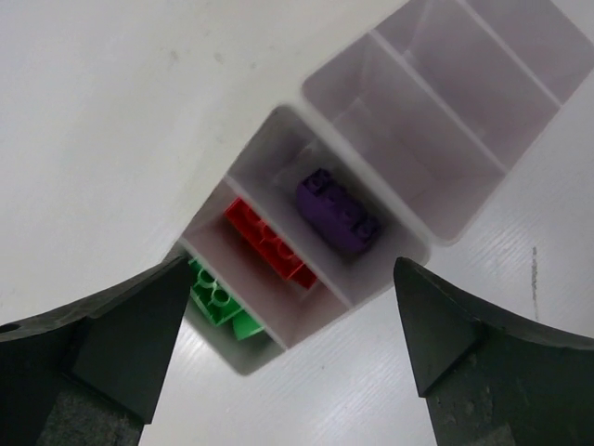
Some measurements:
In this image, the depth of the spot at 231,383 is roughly 12 inches.
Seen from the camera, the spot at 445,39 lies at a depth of 9 inches.
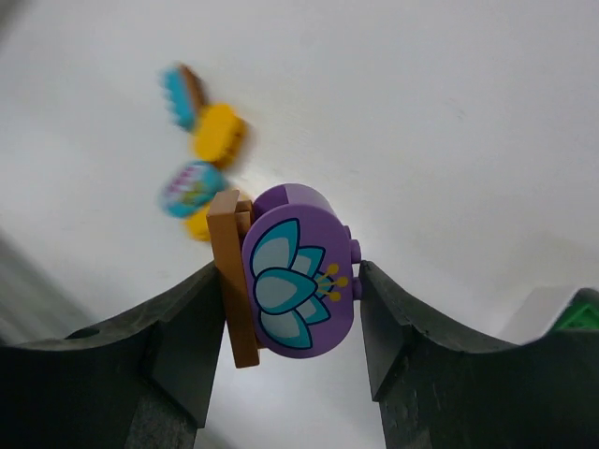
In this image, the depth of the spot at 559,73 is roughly 14 inches.
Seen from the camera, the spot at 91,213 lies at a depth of 17 inches.
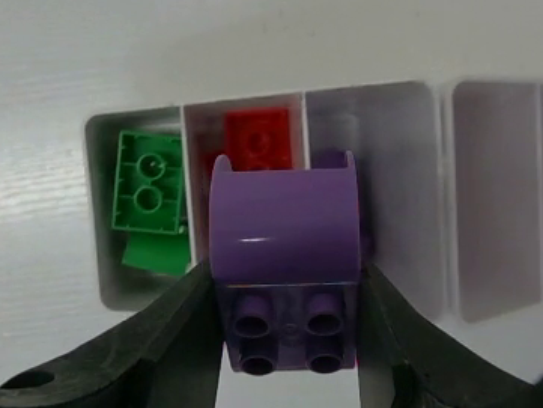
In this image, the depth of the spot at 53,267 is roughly 14 inches.
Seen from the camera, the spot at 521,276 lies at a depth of 10 inches.
